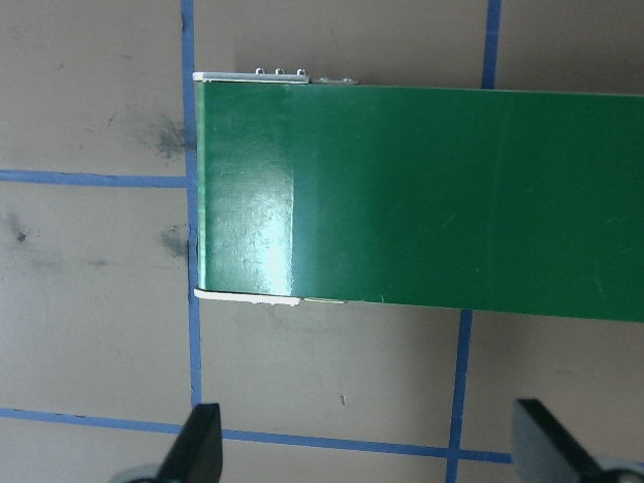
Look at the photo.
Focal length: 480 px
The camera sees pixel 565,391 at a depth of 413 mm.
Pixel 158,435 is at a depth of 467 mm.
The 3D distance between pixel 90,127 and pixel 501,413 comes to 439 mm.
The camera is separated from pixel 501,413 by 423 mm.
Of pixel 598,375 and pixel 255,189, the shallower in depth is pixel 255,189.
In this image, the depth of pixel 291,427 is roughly 449 mm.
